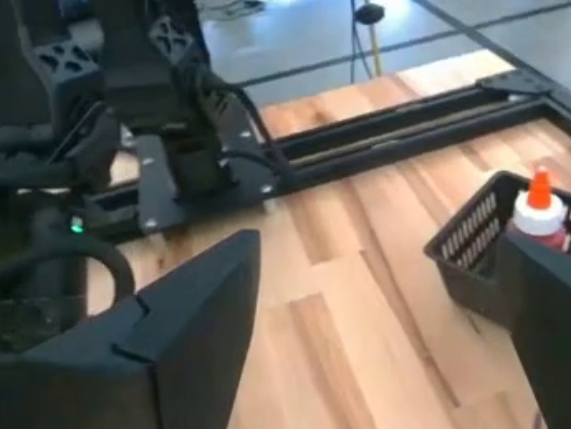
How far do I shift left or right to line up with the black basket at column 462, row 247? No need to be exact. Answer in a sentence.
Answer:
Seen from the wrist camera, the black basket at column 462, row 247 is offset from the fingertips by 8 centimetres to the right.
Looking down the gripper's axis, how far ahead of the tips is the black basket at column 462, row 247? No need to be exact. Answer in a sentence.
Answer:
The forward offset of the black basket at column 462, row 247 from the gripper's fingertips along the gripper's pointing direction is 25 centimetres.
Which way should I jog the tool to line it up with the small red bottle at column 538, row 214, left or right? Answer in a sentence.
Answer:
The lateral correction needed for the small red bottle at column 538, row 214 is to the right.
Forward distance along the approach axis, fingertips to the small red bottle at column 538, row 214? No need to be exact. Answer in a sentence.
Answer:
Looking down the gripper's axis, the fingertips are behind the small red bottle at column 538, row 214 by 19 centimetres.
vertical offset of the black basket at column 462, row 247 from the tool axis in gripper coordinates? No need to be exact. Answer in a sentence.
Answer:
The TCP, moving up or down in the end effector's frame to center on the black basket at column 462, row 247, needs to go 15 centimetres down.
